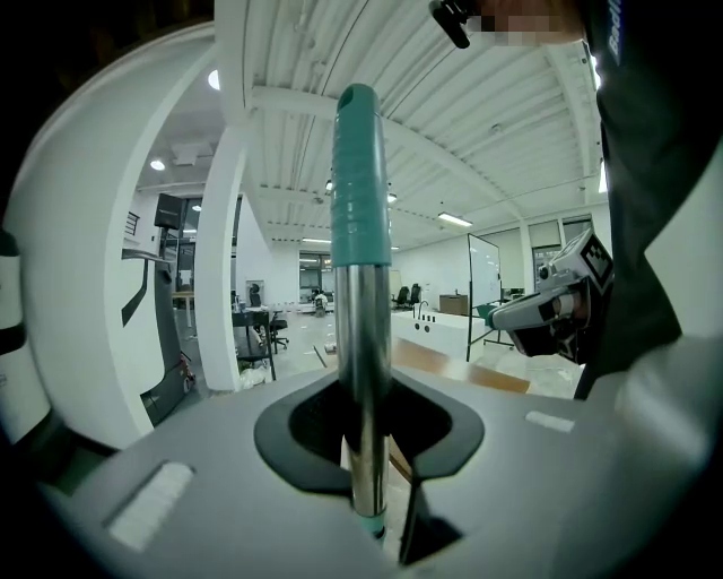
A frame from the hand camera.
Operator: Let me know the depth of the spot at pixel (452, 189). I need it in meters. Format: JSON
Robot: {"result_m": 2.74}
Operator: Now determine: the spot at pixel (469, 204) or the spot at pixel (480, 170), which is farther from the camera? Format: JSON
Robot: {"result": "spot at pixel (469, 204)"}
Operator: For this image, determine the depth of the spot at pixel (240, 149). I need it in meters. Format: JSON
Robot: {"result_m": 1.07}
Operator: Depth reading at the spot at pixel (502, 184) (meters)? Format: JSON
Robot: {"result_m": 2.32}
Operator: What is the distance between the camera and the spot at pixel (319, 200) (meters)? Format: JSON
Robot: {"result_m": 2.57}
